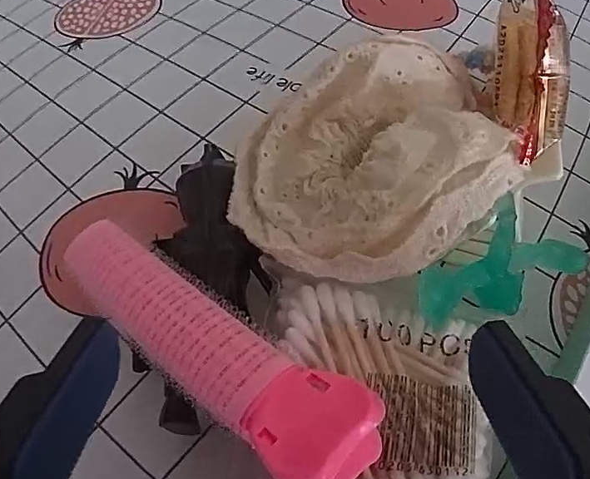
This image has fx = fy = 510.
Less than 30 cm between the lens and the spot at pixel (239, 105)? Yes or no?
Yes
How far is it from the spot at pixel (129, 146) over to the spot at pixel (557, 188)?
190 mm
